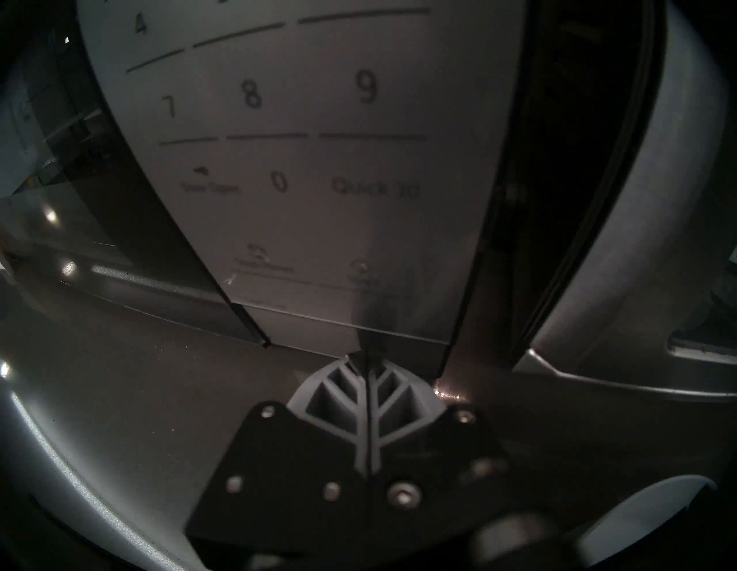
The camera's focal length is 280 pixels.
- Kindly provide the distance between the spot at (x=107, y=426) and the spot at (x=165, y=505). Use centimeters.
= 6.4
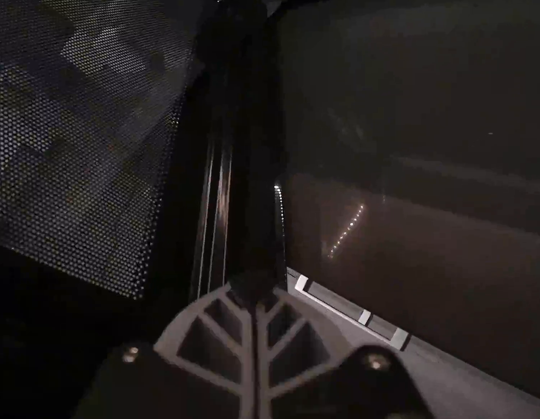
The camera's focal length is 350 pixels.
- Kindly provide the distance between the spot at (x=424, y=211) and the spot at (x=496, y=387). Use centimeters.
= 8.3
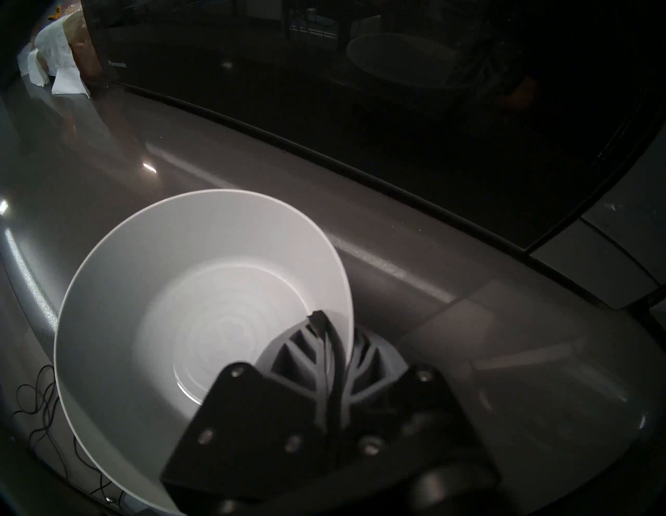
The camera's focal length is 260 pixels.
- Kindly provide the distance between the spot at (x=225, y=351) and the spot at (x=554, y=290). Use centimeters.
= 20.5
